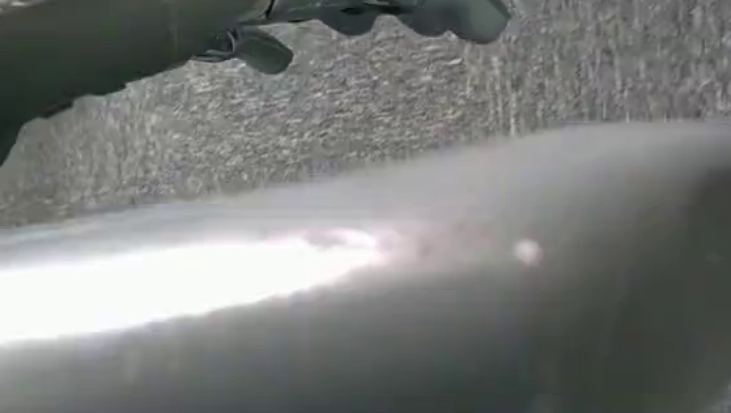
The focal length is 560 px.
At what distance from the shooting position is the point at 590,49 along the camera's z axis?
0.51 meters

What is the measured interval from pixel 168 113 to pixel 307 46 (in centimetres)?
23.2

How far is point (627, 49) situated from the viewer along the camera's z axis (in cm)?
49.5

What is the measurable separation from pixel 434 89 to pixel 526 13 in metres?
0.12

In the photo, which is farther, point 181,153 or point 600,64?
point 181,153

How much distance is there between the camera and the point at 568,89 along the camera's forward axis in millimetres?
522

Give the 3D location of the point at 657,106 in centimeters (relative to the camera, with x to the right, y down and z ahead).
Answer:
(26.1, -9.0, 49.2)

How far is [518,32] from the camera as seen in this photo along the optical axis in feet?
1.75

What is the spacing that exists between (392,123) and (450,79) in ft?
0.26

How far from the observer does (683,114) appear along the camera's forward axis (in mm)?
483

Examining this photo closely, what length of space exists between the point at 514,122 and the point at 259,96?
12.13 inches

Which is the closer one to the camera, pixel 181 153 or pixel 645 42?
pixel 645 42

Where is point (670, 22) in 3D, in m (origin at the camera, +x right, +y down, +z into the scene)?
(0.268, -0.162, 0.477)

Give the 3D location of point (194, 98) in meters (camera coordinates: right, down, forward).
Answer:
(-0.222, -0.141, 0.720)

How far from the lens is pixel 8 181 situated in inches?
36.02

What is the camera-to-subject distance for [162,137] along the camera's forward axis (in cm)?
75.4

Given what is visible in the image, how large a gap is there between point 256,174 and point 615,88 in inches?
16.32

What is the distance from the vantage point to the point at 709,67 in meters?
0.47

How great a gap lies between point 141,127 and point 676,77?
64.9 cm

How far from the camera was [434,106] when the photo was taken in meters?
0.58
